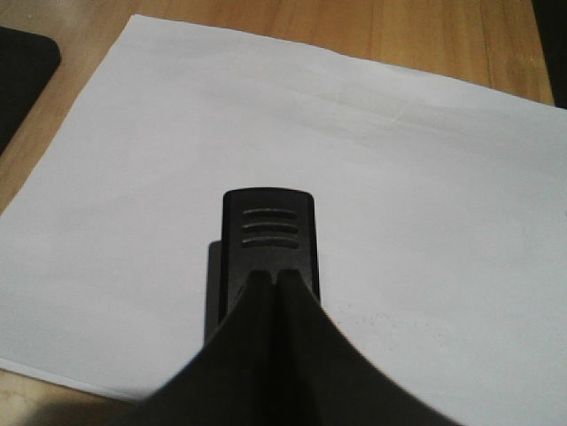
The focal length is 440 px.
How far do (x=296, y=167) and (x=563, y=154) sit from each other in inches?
5.98

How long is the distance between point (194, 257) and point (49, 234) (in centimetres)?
7.2

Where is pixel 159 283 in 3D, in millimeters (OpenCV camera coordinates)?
(-52, 40, 202)

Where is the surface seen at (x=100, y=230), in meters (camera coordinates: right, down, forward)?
(-0.085, 0.017, 0.215)

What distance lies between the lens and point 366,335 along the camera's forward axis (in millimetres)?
193

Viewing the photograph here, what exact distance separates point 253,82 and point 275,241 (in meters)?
0.14

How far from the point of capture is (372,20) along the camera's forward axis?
0.29 metres

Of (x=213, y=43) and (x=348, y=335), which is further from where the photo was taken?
(x=213, y=43)

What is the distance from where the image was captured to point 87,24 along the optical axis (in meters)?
0.28

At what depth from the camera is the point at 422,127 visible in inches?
9.99

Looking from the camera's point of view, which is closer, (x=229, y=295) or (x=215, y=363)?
(x=215, y=363)

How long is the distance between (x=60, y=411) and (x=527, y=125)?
0.913ft

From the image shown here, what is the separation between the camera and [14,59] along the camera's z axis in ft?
0.82

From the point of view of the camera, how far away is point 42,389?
0.577 feet

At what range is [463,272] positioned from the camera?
0.21 m

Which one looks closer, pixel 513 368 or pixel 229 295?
pixel 229 295

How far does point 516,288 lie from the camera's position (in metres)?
0.21
